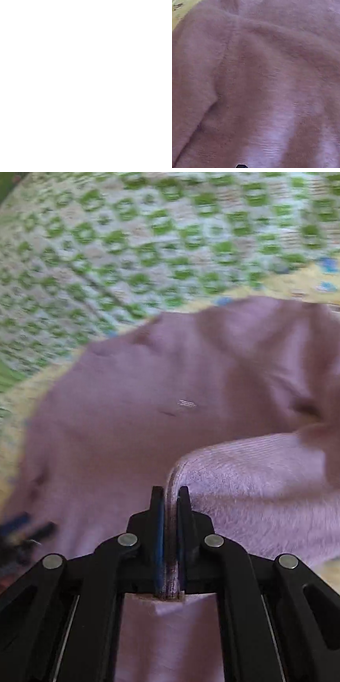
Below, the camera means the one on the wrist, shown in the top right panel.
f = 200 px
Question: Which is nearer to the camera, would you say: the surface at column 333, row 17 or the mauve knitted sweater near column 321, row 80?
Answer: The mauve knitted sweater near column 321, row 80

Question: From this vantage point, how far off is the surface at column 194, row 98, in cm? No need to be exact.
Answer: 19 cm

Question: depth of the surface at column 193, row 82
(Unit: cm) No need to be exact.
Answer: 20 cm

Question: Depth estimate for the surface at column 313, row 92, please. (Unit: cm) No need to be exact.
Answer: 19 cm

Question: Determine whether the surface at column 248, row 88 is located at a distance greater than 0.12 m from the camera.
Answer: Yes

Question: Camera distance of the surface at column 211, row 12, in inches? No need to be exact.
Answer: 11 in

